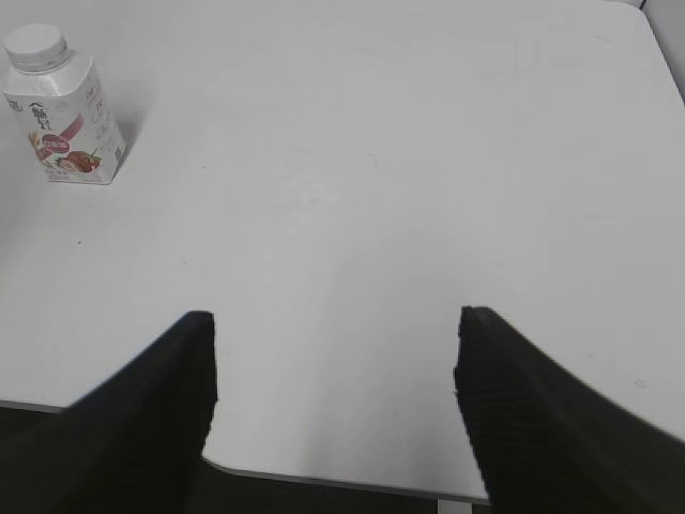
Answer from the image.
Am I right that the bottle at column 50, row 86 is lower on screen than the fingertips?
No.
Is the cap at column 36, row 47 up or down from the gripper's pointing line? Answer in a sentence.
For pointing at the cap at column 36, row 47, the required vertical shift in the gripper frame is up.
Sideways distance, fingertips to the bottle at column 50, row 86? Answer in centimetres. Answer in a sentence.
The off-center distance of the bottle at column 50, row 86 from the gripper centerline is 20.0 cm left.
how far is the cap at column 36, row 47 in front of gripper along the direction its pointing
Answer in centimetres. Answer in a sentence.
Measured along the approach axis, the fingertips are short of the cap at column 36, row 47 by 29.4 cm.
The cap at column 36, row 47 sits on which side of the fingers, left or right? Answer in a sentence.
Horizontally, the cap at column 36, row 47 is offset from the gripper to the left.
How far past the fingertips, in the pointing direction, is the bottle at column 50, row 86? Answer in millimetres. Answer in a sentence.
Along where the gripper points, the separation between its tips and the bottle at column 50, row 86 is 294 mm.
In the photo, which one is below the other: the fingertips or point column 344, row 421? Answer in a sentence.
In the photo, point column 344, row 421 is below the fingertips.
